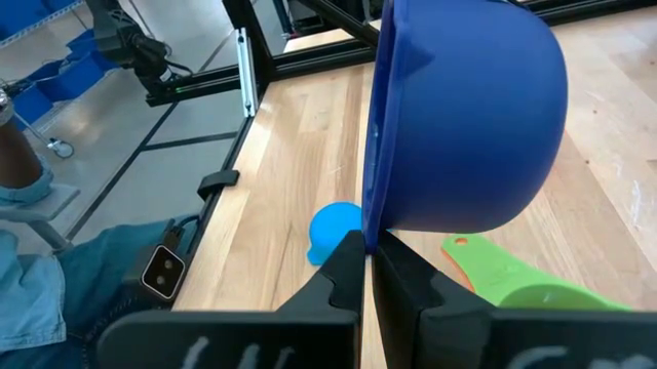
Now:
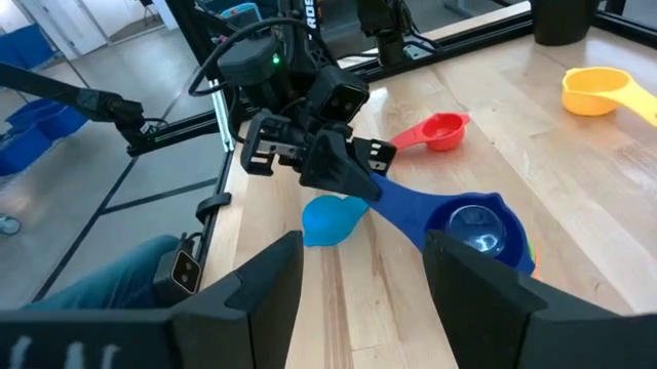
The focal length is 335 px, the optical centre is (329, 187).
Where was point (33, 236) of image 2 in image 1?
[82, 162]
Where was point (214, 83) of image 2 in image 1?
[240, 32]
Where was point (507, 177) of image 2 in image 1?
[604, 221]
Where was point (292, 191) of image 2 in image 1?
[308, 182]
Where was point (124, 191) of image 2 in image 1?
[165, 130]
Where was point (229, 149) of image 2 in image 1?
[249, 113]
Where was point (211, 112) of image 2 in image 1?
[238, 66]
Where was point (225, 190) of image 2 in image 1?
[234, 166]
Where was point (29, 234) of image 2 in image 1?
[80, 159]
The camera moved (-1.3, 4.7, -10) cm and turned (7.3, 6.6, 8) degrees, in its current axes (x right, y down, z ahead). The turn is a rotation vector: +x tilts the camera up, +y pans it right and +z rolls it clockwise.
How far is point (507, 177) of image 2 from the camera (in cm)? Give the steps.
Match in image 1: (604, 221)
Lens distortion: small
Corrected for the turn = (604, 221) rotated by (-7.3, -6.6, -8) degrees = (553, 226)
Disparity in y = 226 − 177 = 49 px
Pixels from centre = 226 − 187 = 39 px
Depth = (focal length × move down − pixels from centre × move ahead) / disparity = (335 × 4.7 − 39 × (-10)) / 49 = (1574.5 − (-390)) / 49 = 1964.5 / 49 = 40.1 cm
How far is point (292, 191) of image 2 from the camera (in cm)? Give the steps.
Match in image 1: (308, 182)
Lens distortion: small
Corrected for the turn = (308, 182) rotated by (-7.3, -6.6, -8) degrees = (271, 231)
Disparity in y = 231 − 191 = 40 px
Pixels from centre = 231 − 187 = 44 px
Depth = (focal length × move down − pixels from centre × move ahead) / disparity = (335 × 4.7 − 44 × (-10)) / 40 = (1574.5 − (-440)) / 40 = 2014.5 / 40 = 50.4 cm
